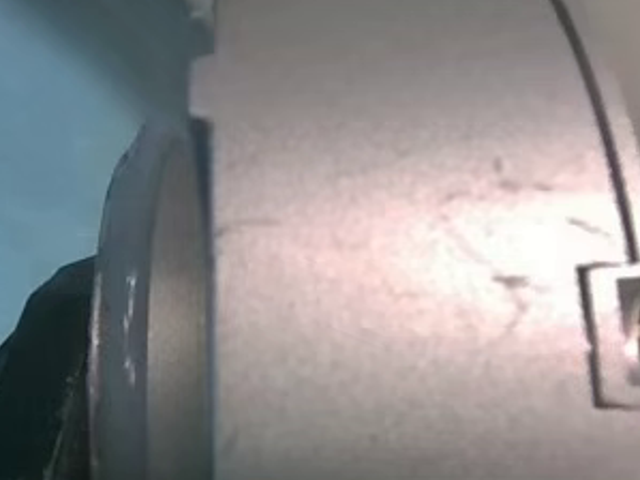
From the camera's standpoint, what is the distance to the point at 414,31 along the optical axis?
0.248ft

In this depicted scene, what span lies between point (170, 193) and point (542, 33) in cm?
3.6

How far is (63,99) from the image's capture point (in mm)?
304

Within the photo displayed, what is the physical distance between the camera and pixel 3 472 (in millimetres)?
61

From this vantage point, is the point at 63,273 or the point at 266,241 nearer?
the point at 266,241

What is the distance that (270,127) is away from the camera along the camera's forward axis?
68 millimetres

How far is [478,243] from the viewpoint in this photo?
65 millimetres

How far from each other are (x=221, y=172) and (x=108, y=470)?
0.082ft

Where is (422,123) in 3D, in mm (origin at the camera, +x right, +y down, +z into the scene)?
(8, -10, 70)

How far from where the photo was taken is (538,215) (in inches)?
2.64

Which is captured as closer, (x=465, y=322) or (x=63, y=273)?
(x=465, y=322)

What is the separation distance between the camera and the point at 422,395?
62 mm

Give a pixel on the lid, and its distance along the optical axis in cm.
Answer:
(634, 356), 6.5 cm

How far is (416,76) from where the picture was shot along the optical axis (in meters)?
0.072

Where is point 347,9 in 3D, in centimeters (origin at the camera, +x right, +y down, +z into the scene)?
(0.2, -2.1, 7.7)

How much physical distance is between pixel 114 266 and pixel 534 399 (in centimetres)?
3.5

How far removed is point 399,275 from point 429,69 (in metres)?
0.020
